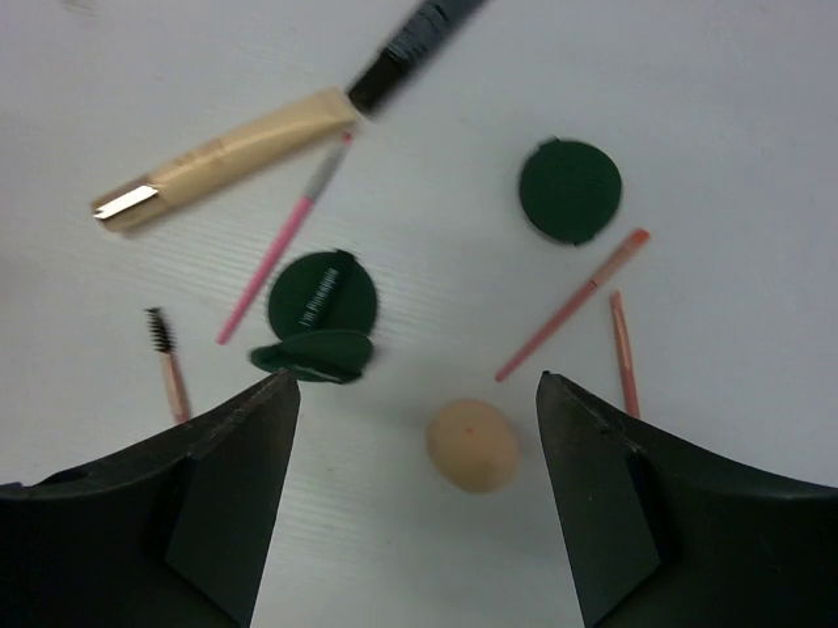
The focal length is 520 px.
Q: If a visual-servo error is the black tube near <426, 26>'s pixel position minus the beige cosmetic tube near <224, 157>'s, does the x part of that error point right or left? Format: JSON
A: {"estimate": "right"}
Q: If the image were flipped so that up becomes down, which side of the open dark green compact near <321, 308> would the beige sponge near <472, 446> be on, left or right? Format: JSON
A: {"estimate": "right"}
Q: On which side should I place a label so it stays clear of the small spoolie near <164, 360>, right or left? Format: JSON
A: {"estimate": "right"}
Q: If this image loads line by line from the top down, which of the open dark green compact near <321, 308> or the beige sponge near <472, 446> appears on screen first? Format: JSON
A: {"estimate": "the open dark green compact"}
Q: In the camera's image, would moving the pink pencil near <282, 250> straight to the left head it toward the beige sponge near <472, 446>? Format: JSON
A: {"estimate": "no"}
